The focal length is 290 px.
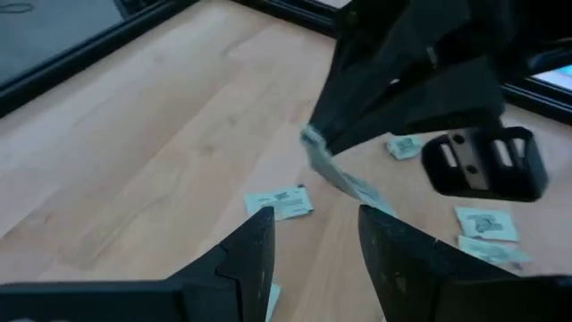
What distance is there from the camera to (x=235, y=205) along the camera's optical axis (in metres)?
0.277

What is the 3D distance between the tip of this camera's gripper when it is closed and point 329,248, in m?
0.168

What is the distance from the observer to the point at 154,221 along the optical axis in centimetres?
25.5

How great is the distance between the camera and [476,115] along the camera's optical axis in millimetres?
124

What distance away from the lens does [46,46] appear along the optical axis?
1.688 meters

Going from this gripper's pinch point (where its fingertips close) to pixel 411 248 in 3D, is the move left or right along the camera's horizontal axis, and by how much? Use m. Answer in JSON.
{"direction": "right", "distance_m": 0.020}

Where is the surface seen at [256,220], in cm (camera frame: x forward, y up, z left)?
(9.1, -1.8, 1.0)

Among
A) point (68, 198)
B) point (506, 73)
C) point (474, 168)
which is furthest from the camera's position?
point (68, 198)

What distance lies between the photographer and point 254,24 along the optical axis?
1.600 ft

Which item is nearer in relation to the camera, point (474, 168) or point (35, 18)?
point (474, 168)

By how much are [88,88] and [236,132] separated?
0.185 meters

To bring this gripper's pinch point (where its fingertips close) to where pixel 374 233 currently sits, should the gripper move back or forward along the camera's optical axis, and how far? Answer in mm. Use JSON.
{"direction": "back", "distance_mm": 20}

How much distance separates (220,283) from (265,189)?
23.9cm

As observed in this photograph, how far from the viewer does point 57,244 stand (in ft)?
0.759

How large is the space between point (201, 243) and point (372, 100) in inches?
7.90

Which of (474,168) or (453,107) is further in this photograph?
(474,168)

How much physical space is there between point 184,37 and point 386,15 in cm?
39.1

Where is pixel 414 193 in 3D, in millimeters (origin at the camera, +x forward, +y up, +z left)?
(319, -33, -139)

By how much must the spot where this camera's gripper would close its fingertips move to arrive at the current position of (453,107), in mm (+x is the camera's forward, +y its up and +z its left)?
(9, 42, -58)

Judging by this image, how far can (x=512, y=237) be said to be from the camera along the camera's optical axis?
300 millimetres

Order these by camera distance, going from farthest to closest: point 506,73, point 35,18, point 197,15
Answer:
point 35,18
point 197,15
point 506,73

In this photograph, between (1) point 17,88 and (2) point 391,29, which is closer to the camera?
(2) point 391,29

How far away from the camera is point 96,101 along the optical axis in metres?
0.330

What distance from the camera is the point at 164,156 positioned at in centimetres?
29.8

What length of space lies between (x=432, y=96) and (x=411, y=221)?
0.210 meters

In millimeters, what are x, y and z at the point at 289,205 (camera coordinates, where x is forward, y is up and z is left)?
(285, -40, -1)

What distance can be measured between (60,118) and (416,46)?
0.355 m
